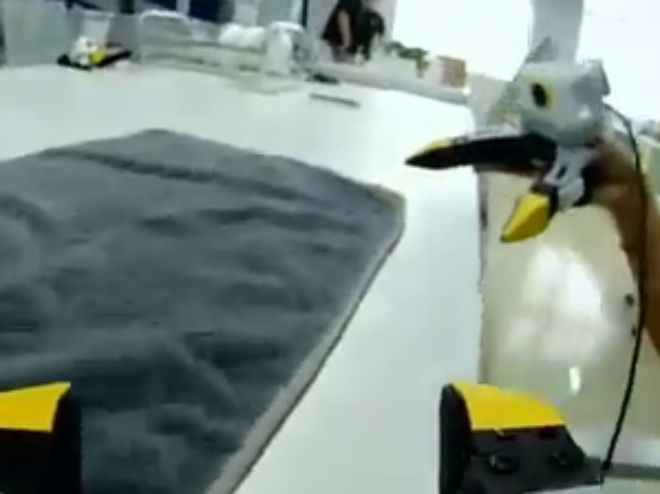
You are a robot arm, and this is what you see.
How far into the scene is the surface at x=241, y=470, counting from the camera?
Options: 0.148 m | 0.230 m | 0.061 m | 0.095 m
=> 0.148 m
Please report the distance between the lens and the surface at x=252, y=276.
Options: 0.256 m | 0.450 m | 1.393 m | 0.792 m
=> 0.256 m
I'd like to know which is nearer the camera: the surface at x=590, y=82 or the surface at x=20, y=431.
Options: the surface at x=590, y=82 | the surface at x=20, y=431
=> the surface at x=20, y=431
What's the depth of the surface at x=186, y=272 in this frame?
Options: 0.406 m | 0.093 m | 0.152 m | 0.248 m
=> 0.248 m
